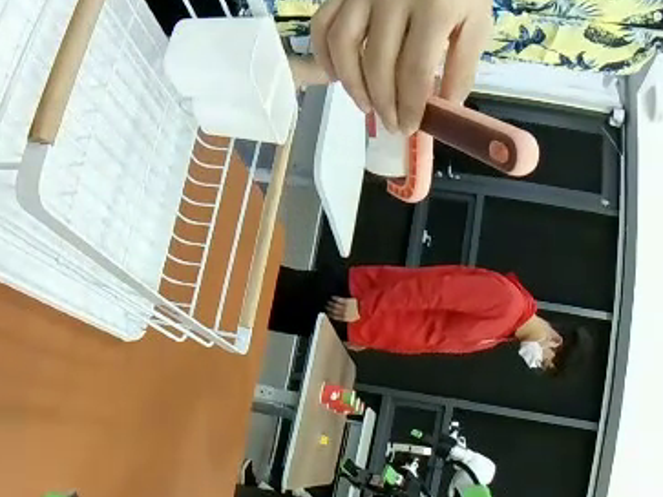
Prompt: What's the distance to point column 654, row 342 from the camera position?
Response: About 183.0in.

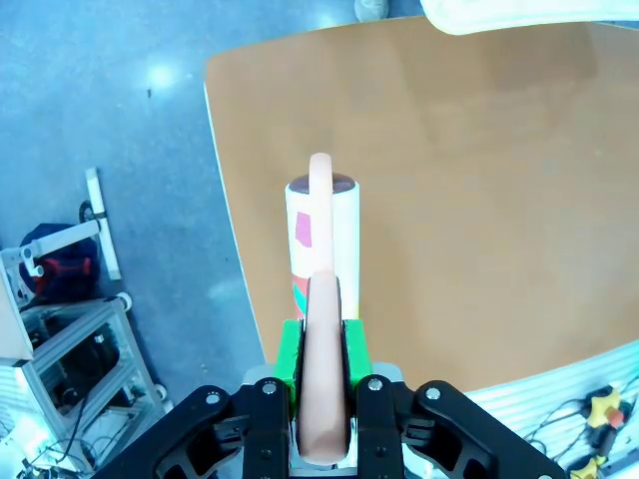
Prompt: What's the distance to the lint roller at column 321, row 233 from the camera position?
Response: About 6.1in.

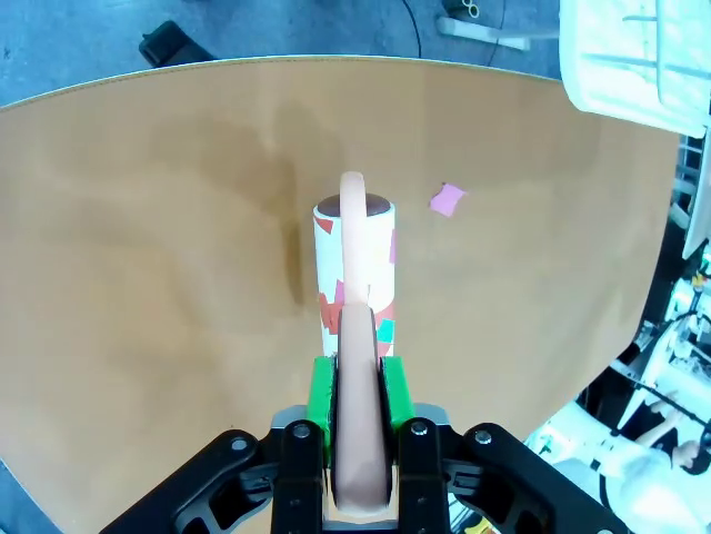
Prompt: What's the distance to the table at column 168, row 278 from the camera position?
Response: About 8.9in.

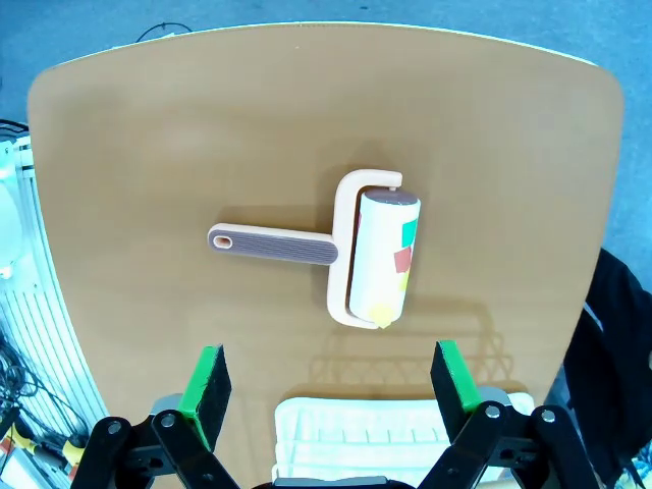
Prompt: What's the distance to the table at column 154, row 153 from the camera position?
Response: About 11.5in.

